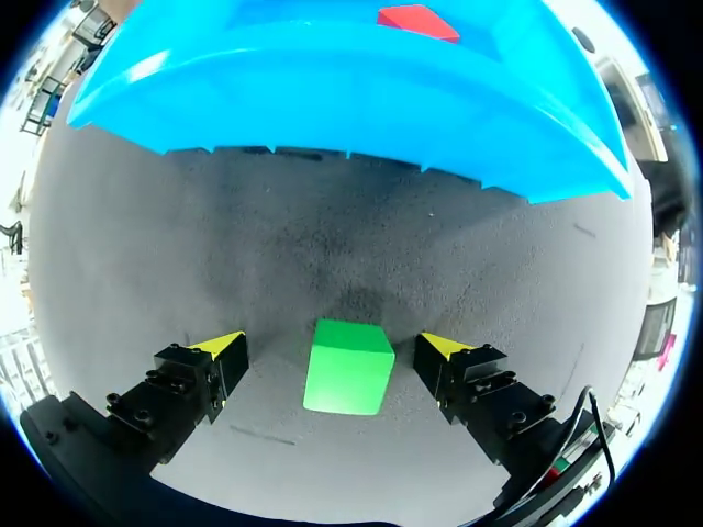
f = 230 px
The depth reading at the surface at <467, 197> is 10 cm.
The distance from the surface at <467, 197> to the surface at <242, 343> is 13 cm.
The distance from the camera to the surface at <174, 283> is 10 cm.
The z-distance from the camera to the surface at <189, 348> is 7 cm.
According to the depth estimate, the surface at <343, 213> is 10 cm from the camera.
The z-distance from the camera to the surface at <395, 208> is 10 cm.
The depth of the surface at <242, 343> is 10 cm.
